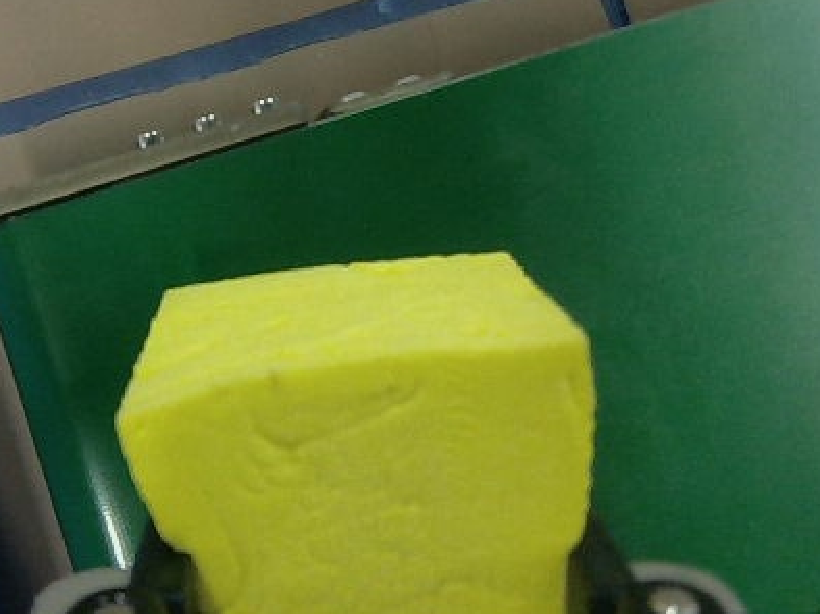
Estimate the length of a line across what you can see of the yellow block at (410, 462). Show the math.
True span ≈ 6.0 cm
Endpoints: (130, 462), (590, 462)
Apparent span = 590 - 130 = 460 px
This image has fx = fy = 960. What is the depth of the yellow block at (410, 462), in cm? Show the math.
Depth = focal length × true span / apparent span = 960 × 6.0 / 460 = 12.5 cm
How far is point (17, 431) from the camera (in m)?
0.266
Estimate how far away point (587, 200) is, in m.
0.233
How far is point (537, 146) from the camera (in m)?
0.233
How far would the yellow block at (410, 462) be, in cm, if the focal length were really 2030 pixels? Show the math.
Depth = focal length × true span / apparent span = 2030 × 6.0 / 460 = 26.5 cm
